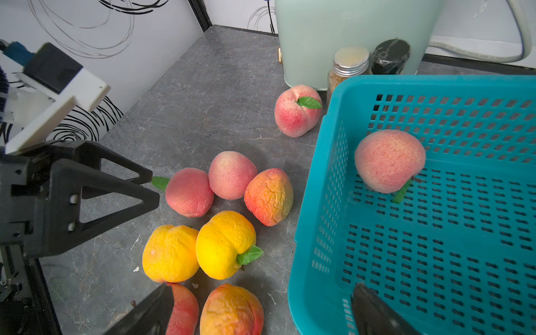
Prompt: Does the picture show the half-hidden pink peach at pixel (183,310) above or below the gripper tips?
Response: In the picture, the half-hidden pink peach at pixel (183,310) is below the gripper tips.

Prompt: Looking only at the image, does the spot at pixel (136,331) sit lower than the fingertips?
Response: Yes.

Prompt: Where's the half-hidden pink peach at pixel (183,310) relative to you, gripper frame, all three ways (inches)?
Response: That's 3.7 inches to the left, 6.0 inches down and 2.5 inches forward.

